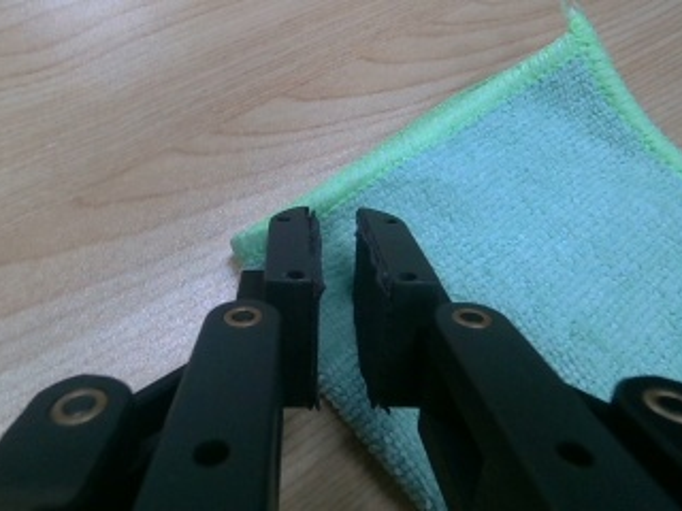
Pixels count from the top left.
Q: Distance from camera: which is greater, pixel (x=525, y=322) or pixel (x=303, y=24)?
A: pixel (x=303, y=24)
Q: Pixel (x=171, y=228) is how far from the camera?
A: approx. 0.11 m
Q: Can you tell how far pixel (x=305, y=213) is from the camera?
A: approx. 0.10 m
Q: For this image, determine the depth of pixel (x=222, y=64).
A: approx. 0.13 m
